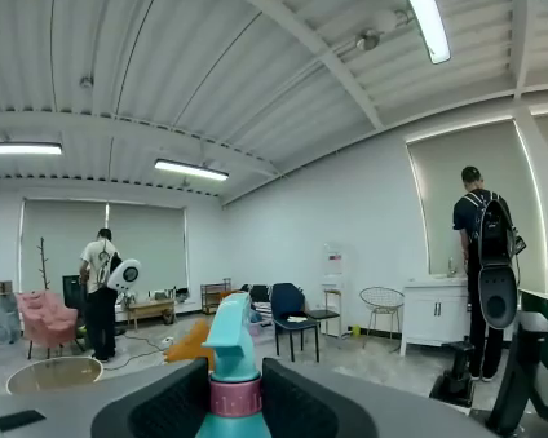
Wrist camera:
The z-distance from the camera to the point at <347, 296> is 274 centimetres.
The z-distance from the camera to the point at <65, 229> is 248 centimetres.
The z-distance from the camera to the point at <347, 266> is 284 centimetres.
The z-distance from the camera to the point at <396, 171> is 261 centimetres.
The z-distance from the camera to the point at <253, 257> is 418 centimetres.
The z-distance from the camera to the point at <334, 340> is 233 centimetres.
